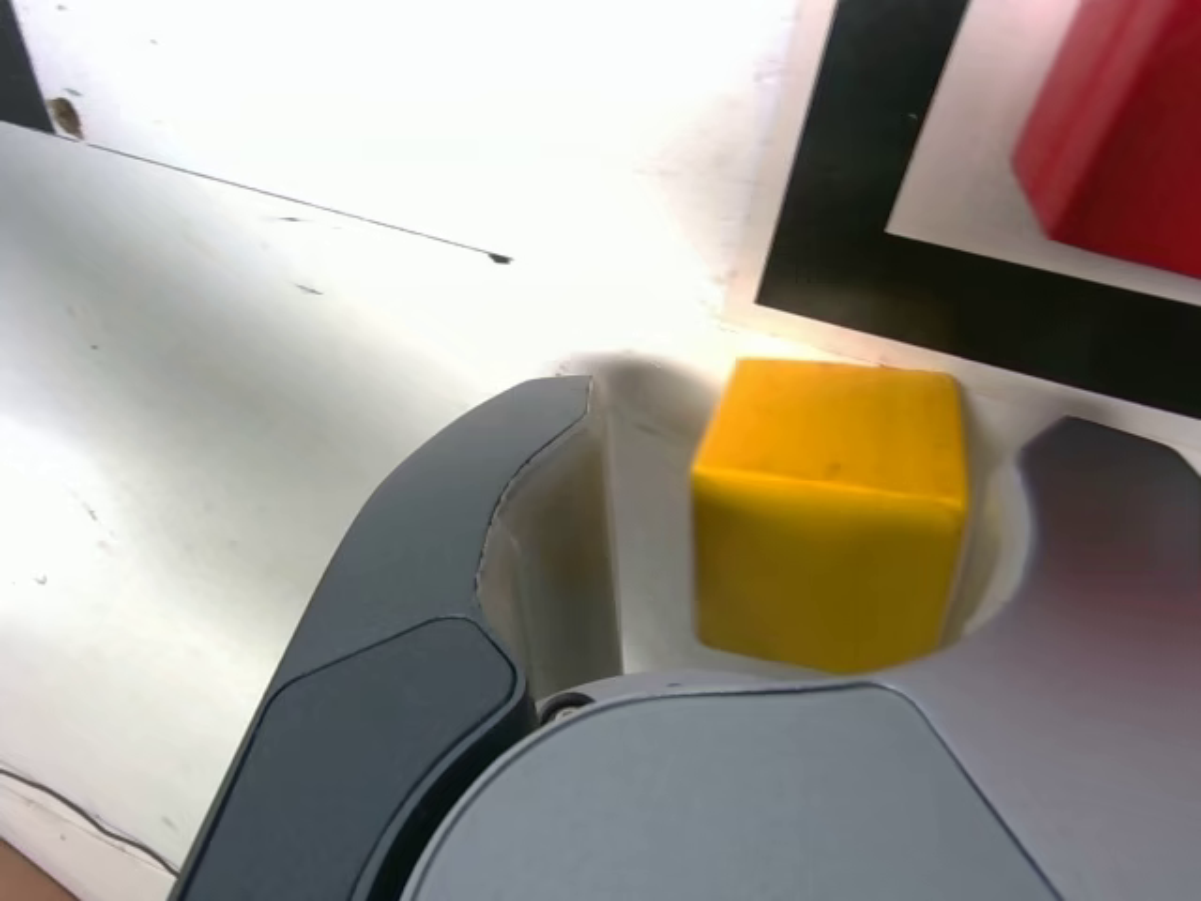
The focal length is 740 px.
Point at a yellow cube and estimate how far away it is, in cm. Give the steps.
Pixel: (832, 468)
Edges: (695, 508), (961, 527)
Span in the image = √((961 - 695)² + (527 - 508)²) = 267 px
Physical span ≈ 3.8 cm
Distance = focal length × physical span / span in the image = 740 × 3.8 / 267 = 10.5 cm
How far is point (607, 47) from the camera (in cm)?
12.2
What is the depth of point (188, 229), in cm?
17.5
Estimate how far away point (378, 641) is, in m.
0.074
